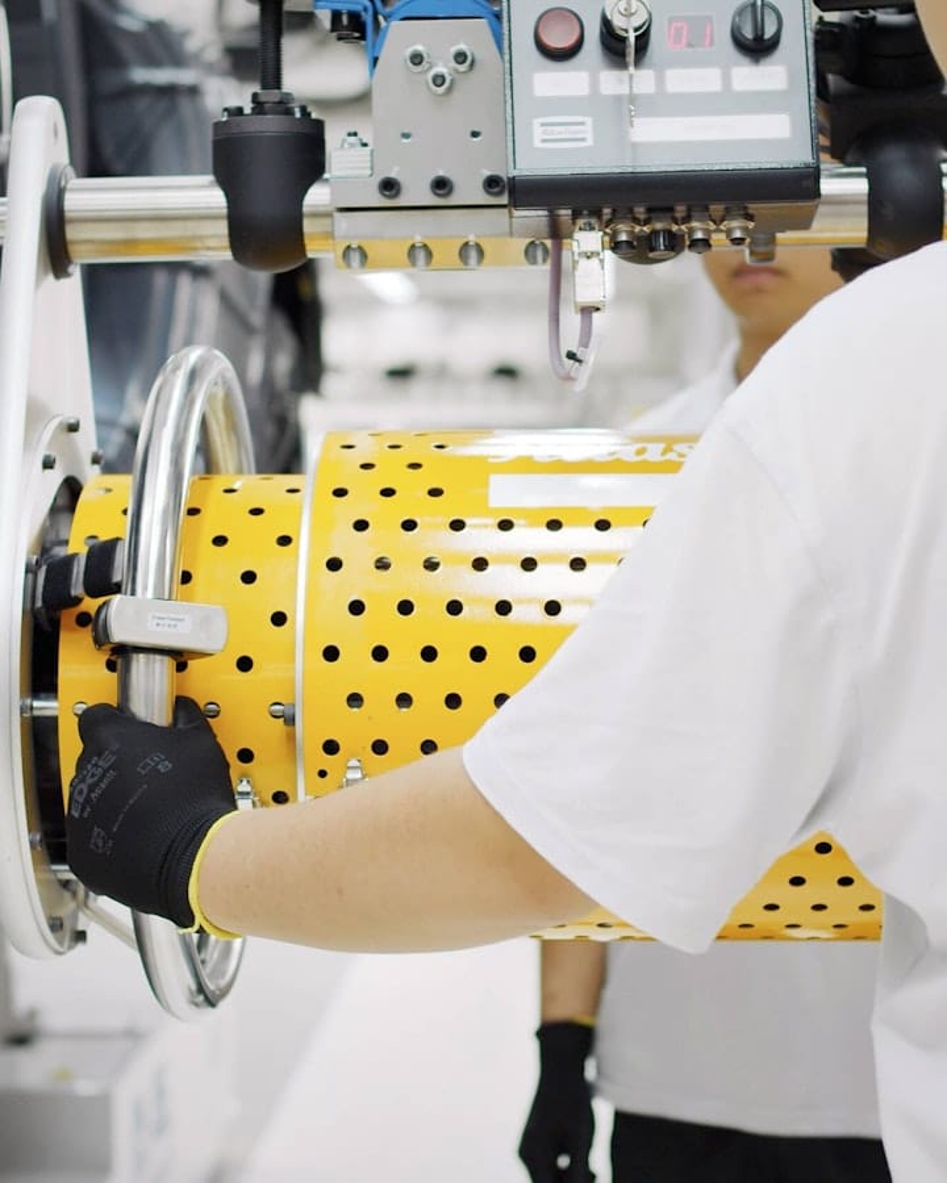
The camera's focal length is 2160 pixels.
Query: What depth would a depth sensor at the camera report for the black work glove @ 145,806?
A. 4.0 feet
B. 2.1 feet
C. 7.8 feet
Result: A.
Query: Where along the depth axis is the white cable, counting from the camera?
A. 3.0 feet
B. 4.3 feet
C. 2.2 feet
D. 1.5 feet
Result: B.
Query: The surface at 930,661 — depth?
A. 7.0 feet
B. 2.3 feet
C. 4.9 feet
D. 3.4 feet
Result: D.
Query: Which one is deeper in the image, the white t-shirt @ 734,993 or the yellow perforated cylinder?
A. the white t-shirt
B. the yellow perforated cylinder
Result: A.
